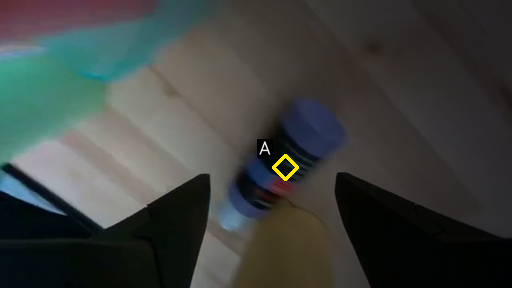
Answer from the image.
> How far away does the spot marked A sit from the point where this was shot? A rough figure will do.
around 14 cm
